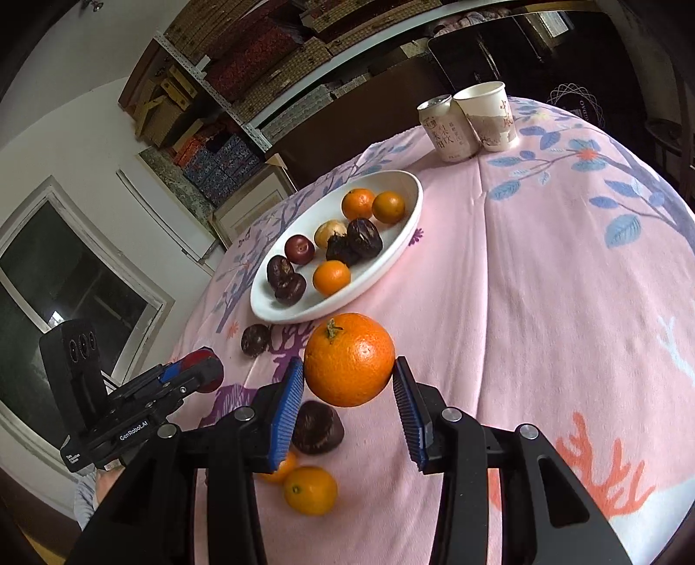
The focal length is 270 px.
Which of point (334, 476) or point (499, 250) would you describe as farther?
point (499, 250)

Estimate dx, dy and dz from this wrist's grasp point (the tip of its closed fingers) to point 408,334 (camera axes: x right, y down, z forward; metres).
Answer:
(0.044, -0.008, 0.072)

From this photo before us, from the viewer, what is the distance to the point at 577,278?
0.129 m

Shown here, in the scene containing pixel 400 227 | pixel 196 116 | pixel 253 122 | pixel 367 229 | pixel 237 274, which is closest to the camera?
pixel 367 229

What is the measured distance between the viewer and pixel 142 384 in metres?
0.184

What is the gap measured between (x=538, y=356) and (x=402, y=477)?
10.8 centimetres

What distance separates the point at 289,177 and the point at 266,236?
737 millimetres

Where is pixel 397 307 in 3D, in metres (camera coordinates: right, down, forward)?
(0.041, 0.009, 0.225)

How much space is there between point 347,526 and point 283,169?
1.316 m

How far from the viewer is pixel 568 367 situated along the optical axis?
0.356 feet

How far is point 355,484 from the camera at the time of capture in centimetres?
14.4

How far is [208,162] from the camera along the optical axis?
4.256 feet

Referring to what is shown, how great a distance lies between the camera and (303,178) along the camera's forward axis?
47.93 inches

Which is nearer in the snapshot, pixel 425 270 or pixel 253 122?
pixel 425 270

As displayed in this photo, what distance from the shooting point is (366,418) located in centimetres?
17.5

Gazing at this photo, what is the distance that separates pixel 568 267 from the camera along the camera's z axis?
13.8 cm

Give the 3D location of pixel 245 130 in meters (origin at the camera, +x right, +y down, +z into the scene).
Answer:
(-0.520, -0.829, 1.075)

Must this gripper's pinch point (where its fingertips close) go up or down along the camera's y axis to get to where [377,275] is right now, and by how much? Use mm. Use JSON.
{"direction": "up", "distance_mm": 55}

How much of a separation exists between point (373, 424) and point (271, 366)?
0.493ft

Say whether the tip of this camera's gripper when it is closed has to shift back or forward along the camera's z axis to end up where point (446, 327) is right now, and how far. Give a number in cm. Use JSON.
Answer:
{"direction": "forward", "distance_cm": 5.4}

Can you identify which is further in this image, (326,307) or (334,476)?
(326,307)

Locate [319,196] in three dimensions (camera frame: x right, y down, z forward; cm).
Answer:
(-6.3, -21.1, 53.2)

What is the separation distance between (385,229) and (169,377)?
0.884 feet

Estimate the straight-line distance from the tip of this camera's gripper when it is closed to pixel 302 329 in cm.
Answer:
16.4

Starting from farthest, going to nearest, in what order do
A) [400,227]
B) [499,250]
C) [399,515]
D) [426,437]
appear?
[400,227] → [499,250] → [399,515] → [426,437]

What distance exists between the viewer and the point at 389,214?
278 millimetres

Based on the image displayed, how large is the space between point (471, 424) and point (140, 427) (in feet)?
0.595
